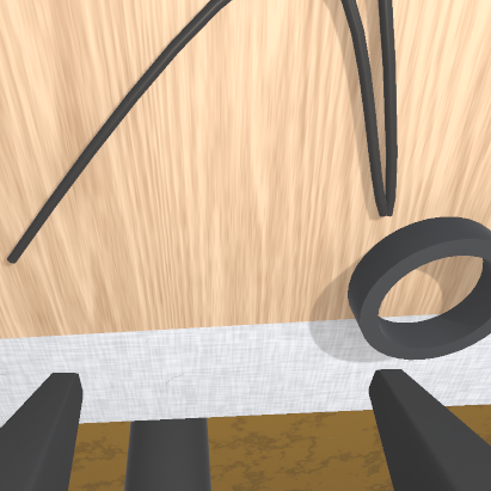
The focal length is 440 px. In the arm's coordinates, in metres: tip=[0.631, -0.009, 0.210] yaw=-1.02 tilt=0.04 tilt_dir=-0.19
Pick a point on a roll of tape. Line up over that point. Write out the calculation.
Roll of tape: pixel (452, 323)
Where the gripper would land: (205, 191)
Error right in the picture: about 0.167 m
Error up in the picture: about -0.098 m
Picture right, in the arm's axes = (cos(yaw), sin(yaw)) = (cos(-1.02), sin(-1.02)) = (0.523, -0.852)
Picture up, in the arm's axes = (-sin(yaw), cos(yaw)) = (0.852, 0.523)
Move = error right * picture right + error up * picture up = 0.167 * (0.523, -0.852) + (-0.098) * (0.852, 0.523) = (0.004, -0.194) m
Goal = tip + move = (0.631, -0.009) + (0.004, -0.194) = (0.635, -0.203) m
Distance to move = sqrt(0.004^2 + (-0.194)^2) = 0.194 m
Lined up to begin with (within 0.02 m)? 0.194 >= 0.02, so no
